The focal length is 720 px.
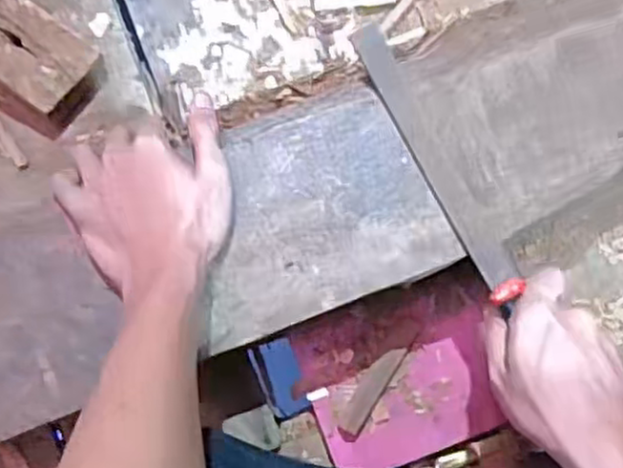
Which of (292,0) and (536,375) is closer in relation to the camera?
(536,375)

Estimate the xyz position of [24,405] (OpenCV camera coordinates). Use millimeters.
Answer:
(-190, 113, 463)

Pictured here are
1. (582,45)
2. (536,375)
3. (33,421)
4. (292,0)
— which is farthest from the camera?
(292,0)

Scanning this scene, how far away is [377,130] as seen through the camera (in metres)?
0.496

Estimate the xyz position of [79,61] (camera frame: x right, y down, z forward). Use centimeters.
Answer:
(-18.3, -13.5, 57.0)

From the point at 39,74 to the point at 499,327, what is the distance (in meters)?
0.390

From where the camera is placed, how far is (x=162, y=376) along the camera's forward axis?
0.339m

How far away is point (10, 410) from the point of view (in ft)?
1.517

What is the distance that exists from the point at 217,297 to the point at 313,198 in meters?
0.092

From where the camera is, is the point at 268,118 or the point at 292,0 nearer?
the point at 268,118

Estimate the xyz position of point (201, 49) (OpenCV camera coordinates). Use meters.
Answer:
(-0.090, -0.150, 0.597)

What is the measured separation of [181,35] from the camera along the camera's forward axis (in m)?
0.601

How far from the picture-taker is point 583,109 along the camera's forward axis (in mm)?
502

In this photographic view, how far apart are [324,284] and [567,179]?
17.7 cm

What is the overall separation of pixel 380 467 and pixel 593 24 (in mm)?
354

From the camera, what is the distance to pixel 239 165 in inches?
19.25

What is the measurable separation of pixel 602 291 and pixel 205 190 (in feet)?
1.055

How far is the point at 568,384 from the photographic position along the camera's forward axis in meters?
0.405

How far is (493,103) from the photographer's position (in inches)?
19.87

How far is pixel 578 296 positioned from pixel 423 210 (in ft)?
0.545

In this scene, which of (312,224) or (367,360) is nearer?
(312,224)

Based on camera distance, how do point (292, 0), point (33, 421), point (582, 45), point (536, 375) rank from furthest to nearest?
point (292, 0), point (582, 45), point (33, 421), point (536, 375)

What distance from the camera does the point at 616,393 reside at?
0.402 meters
